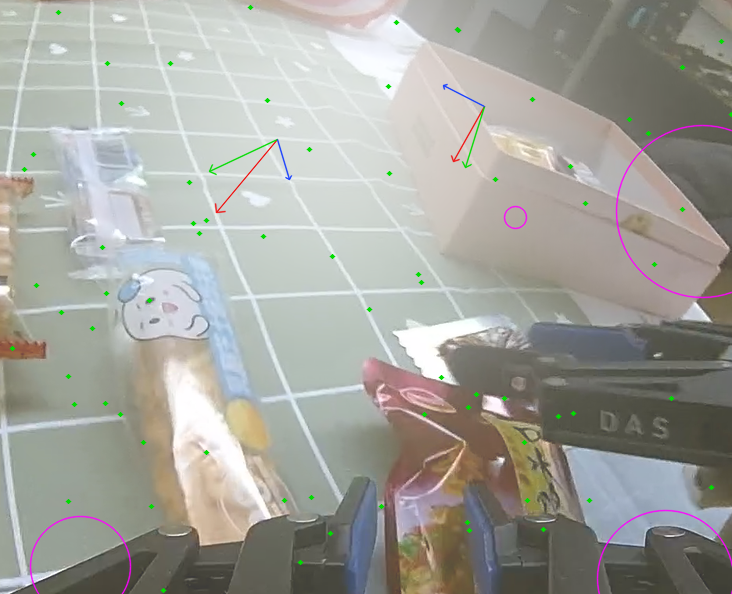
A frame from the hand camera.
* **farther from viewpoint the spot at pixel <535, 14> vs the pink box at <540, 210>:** the spot at pixel <535, 14>
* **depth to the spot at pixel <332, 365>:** 23 cm
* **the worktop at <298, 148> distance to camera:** 36 cm
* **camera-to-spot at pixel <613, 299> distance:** 36 cm
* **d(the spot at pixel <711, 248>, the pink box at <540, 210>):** 14 cm
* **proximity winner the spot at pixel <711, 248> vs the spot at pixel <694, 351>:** the spot at pixel <694, 351>
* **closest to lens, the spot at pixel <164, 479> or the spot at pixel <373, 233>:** the spot at pixel <164, 479>
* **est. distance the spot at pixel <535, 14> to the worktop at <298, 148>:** 252 cm
